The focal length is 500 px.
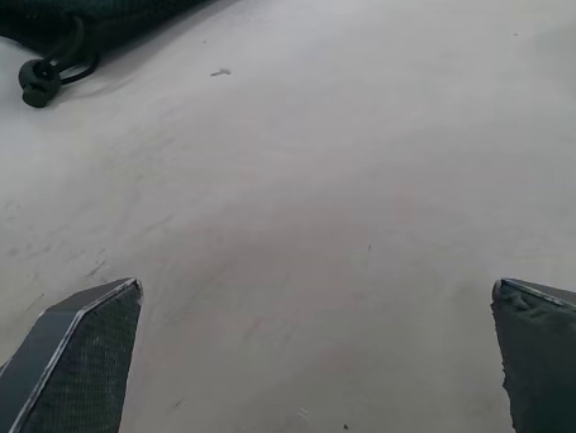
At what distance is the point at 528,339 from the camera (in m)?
0.084

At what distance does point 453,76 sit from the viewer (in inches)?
7.45

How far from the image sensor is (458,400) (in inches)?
3.76

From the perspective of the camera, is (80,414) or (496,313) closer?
(80,414)

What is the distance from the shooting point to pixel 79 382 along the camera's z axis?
0.068 meters

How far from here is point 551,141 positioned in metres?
0.158

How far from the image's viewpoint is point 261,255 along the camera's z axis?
131 mm

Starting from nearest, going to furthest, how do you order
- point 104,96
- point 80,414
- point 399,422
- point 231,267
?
point 80,414 < point 399,422 < point 231,267 < point 104,96

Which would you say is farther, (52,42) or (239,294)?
(52,42)

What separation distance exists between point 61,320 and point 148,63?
170 mm

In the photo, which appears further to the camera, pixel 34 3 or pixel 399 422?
pixel 34 3

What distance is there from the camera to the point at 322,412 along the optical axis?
9.9cm

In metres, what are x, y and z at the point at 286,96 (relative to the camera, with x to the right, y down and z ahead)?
(-0.001, -0.044, 0.188)

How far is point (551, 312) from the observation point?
8.0cm

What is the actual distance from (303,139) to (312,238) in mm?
45

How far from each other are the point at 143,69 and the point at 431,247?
148 mm

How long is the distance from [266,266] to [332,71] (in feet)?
0.336

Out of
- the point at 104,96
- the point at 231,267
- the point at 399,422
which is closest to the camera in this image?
the point at 399,422

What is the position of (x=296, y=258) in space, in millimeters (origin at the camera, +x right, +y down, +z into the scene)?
(2, 11, 130)

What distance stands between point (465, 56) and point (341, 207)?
0.322 feet

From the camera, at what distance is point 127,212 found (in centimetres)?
14.7

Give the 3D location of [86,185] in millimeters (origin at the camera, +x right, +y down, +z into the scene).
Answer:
(-65, -10, 158)

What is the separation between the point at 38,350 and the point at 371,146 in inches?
4.80
